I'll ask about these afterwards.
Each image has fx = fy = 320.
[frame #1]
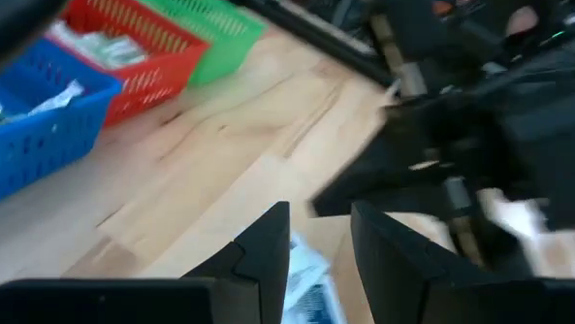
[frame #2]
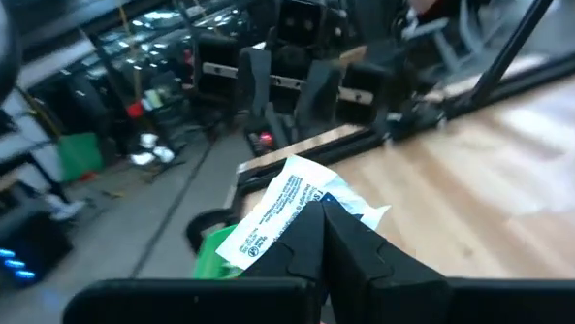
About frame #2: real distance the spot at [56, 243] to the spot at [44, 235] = 13 centimetres
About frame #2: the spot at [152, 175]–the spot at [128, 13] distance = 211 centimetres
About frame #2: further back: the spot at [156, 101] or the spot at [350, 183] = the spot at [156, 101]
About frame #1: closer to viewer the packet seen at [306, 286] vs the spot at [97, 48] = the packet seen at [306, 286]
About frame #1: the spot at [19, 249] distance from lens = 16 centimetres
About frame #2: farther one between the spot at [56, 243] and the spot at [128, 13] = the spot at [128, 13]
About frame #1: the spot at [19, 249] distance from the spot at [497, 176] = 24 centimetres
